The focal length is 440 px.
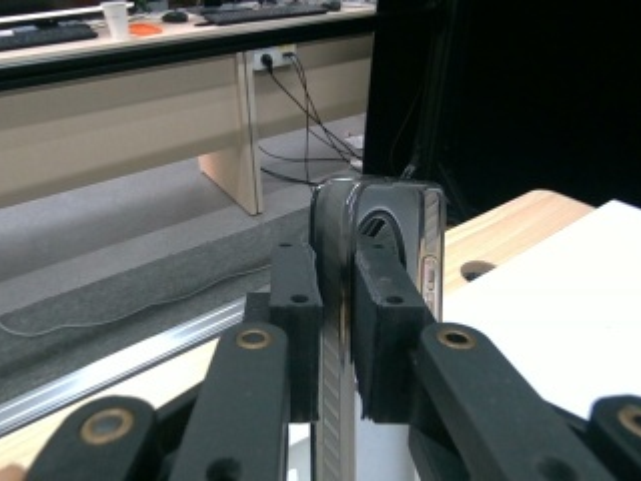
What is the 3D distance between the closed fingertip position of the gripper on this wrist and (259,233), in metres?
1.68

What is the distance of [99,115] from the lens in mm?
1334

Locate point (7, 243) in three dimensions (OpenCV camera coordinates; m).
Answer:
(-1.313, 0.013, 1.725)

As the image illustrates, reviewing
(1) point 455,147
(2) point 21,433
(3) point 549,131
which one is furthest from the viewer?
(1) point 455,147

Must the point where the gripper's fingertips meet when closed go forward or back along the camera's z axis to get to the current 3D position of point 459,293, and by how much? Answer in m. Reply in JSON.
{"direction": "forward", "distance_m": 0.345}

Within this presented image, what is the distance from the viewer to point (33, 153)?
4.195 feet

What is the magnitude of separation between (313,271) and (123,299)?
1.53 metres

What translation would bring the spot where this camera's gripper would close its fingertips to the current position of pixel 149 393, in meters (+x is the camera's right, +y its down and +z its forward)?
(-0.157, 0.131, 0.269)

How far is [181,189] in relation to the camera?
2077 mm

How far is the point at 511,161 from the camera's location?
1.34m

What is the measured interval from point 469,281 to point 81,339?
48.96 inches

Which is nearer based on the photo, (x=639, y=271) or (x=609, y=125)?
(x=639, y=271)

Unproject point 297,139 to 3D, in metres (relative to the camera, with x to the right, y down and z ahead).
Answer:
(-0.135, -0.574, 2.469)

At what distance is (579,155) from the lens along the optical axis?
1.17 meters

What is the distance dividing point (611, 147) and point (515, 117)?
26.9 centimetres

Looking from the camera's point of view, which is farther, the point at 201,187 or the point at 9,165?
the point at 201,187

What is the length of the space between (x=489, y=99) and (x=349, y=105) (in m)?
0.66

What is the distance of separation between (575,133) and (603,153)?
0.09 m

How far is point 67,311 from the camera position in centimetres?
139.9

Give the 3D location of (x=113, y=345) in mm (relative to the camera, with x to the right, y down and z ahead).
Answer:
(-635, 322, 1287)

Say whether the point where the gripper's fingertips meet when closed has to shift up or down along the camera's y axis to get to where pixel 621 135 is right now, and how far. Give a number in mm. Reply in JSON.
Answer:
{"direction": "up", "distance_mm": 257}

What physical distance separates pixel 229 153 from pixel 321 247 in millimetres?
1826

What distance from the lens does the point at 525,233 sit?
0.59 m

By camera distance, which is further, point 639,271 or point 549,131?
point 549,131

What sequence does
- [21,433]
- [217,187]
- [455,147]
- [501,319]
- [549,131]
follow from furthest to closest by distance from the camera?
[217,187] > [455,147] > [549,131] > [501,319] > [21,433]

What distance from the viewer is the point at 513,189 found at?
1368mm

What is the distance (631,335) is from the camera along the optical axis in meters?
0.41
